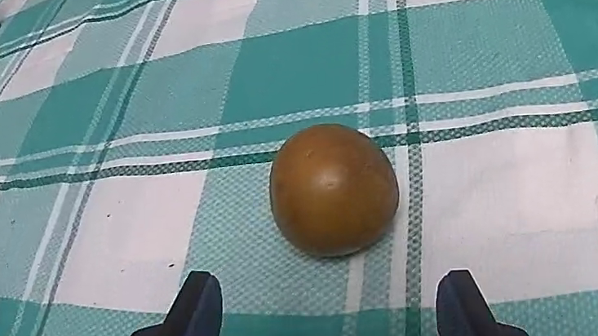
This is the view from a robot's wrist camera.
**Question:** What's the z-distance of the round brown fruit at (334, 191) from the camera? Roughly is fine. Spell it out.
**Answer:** seven inches

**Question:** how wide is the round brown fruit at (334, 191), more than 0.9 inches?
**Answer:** yes

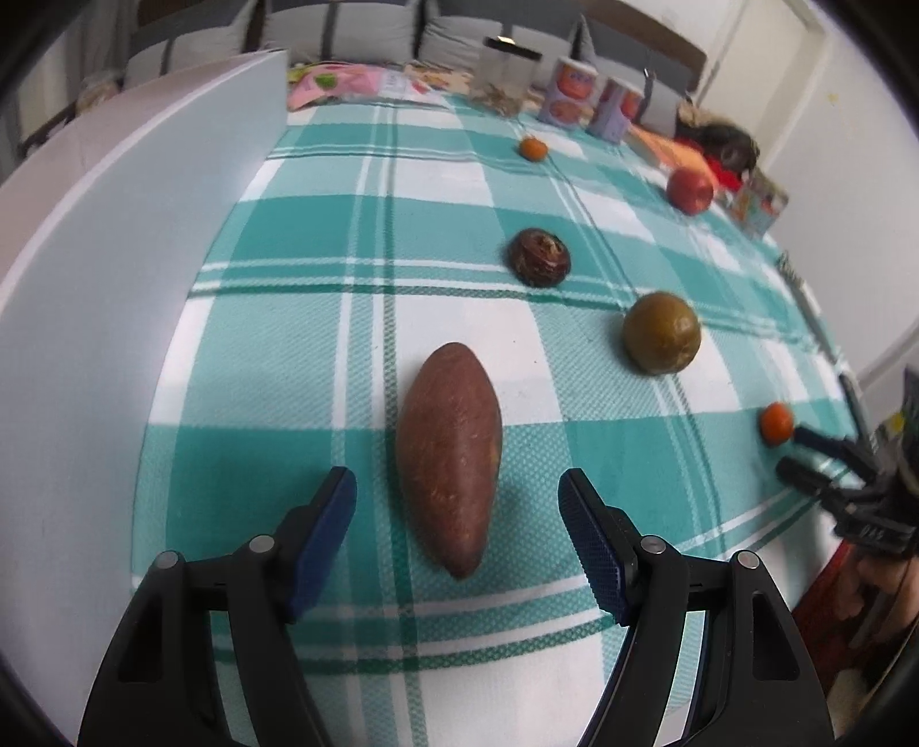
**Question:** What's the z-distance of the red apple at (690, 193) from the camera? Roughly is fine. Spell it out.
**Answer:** thirteen inches

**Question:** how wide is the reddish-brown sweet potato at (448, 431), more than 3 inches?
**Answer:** no

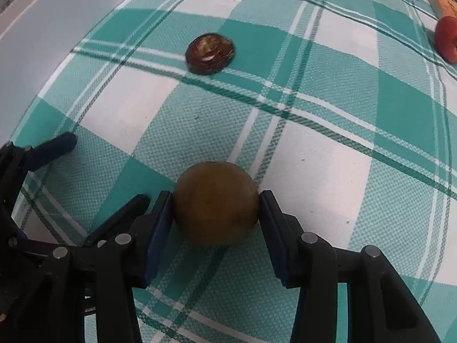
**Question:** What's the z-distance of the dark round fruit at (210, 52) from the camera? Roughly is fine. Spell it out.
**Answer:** seven inches

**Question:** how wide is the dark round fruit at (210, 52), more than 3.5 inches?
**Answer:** no

